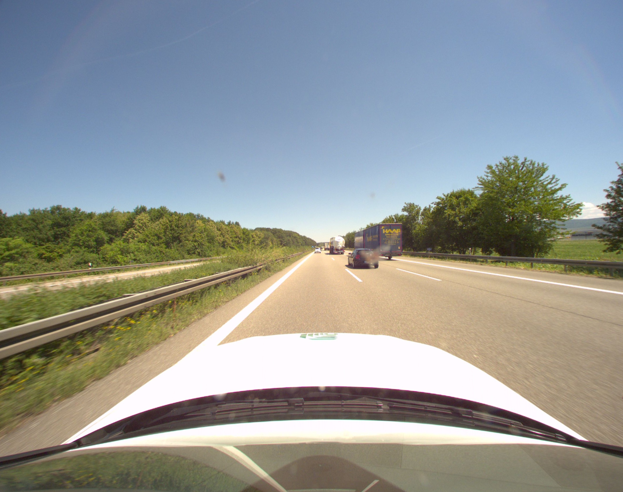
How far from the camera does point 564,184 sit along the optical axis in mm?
19920

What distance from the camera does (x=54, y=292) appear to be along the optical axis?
3.18 metres

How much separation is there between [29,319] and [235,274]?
6.37 metres

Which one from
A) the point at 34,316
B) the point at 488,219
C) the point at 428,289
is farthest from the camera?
the point at 488,219

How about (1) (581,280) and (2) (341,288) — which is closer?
(2) (341,288)

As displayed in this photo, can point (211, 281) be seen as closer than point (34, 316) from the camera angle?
No

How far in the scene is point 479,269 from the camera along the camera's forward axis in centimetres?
1476

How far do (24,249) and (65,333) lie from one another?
1145 inches

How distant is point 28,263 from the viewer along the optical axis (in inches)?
821

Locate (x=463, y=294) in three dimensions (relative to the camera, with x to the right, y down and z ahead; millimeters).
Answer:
(4572, 1517, 7222)

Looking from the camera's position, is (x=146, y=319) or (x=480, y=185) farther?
(x=480, y=185)

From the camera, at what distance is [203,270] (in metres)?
8.18

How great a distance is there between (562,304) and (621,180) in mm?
14863

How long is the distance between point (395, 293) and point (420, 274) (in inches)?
228

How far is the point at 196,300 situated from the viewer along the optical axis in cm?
615

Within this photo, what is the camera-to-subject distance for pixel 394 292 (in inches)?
306

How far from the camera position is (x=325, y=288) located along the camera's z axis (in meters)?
8.59

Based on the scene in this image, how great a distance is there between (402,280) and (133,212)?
73.1 m

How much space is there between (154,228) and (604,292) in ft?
222

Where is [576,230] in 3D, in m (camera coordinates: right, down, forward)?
(20.70, -1.14, 18.49)

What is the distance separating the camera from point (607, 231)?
46.0 ft

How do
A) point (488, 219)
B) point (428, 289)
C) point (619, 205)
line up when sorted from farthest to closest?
point (488, 219) > point (619, 205) > point (428, 289)

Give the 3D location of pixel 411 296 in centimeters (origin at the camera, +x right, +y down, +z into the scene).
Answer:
(289, 155, 702)
